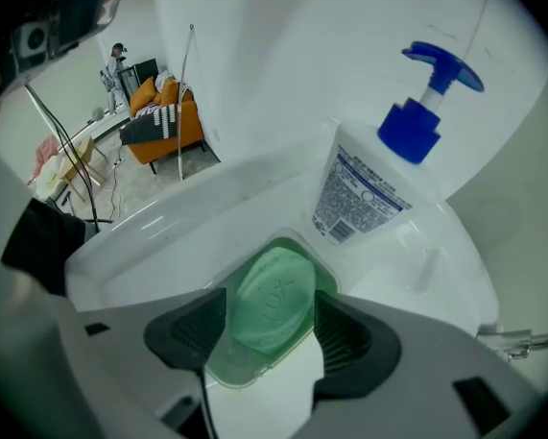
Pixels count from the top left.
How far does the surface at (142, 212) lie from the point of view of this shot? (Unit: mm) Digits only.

128

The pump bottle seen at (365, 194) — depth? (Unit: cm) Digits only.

8.2

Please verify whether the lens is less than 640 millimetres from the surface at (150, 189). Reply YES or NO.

NO

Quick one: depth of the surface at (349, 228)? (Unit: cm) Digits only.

10.9

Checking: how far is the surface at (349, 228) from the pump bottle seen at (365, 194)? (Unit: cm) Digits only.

3.6

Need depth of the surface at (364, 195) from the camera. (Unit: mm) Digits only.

83

